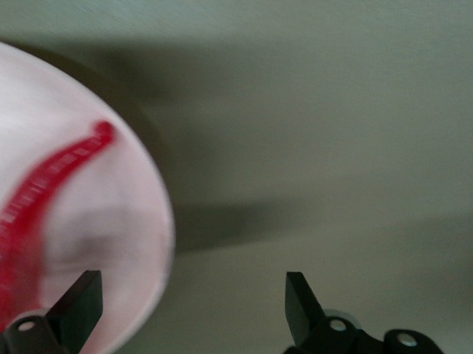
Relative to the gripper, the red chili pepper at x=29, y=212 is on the left.
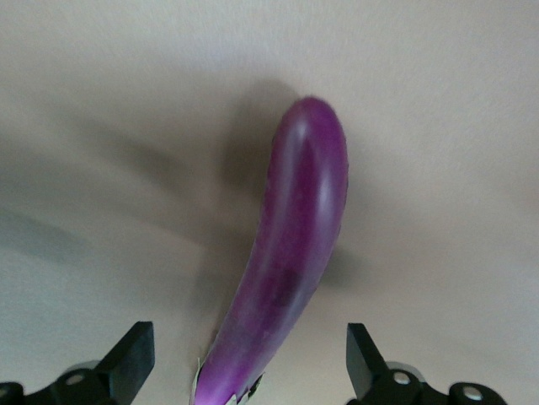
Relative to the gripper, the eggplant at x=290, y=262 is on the right.
